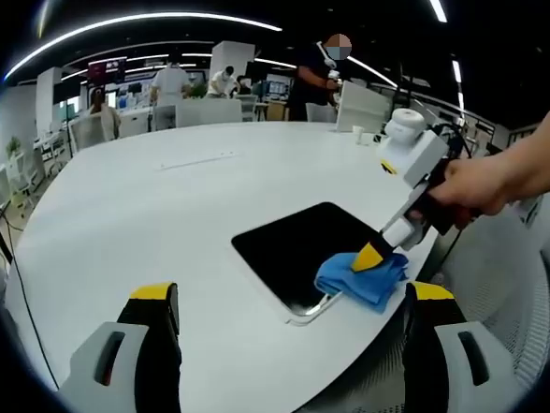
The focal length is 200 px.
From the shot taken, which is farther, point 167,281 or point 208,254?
point 208,254

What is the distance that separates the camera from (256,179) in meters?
0.51

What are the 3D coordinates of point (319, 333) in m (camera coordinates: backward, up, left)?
(-0.185, -0.143, -0.047)

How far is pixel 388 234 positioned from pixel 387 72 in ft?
20.04

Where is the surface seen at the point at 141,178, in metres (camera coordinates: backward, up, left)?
(-0.473, 0.079, 0.385)

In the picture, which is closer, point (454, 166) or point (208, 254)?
point (454, 166)

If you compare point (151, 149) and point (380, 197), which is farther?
point (151, 149)

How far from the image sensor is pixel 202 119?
3.700 ft

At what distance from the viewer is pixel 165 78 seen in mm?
1830

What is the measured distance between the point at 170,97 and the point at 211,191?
7.951 ft

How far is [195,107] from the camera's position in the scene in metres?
1.07

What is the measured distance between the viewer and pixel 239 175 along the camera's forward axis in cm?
51.9

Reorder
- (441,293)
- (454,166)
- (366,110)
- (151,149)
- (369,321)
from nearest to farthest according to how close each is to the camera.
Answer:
(441,293)
(454,166)
(369,321)
(151,149)
(366,110)

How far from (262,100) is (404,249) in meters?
4.71

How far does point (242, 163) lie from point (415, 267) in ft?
1.76

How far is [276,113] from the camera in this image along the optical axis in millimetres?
4151

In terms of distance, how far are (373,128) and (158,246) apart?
1802mm

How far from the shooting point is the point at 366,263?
0.685ft

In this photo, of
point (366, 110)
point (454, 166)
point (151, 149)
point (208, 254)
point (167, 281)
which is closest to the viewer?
point (454, 166)

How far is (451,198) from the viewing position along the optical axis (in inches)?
5.35

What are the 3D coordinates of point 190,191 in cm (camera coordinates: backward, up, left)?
(-42.8, 3.4, 19.6)

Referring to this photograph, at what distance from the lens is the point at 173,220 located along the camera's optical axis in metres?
0.33

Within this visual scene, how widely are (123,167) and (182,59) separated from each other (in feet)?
18.44
